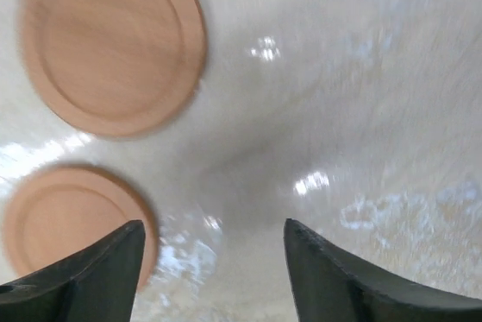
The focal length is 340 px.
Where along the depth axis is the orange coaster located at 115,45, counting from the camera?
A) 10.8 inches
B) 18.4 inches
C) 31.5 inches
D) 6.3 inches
D) 6.3 inches

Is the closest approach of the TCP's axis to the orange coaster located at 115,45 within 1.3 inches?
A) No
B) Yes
A) No

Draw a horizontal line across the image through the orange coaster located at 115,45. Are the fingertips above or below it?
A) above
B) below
B) below

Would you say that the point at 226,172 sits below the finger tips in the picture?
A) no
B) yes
A) no

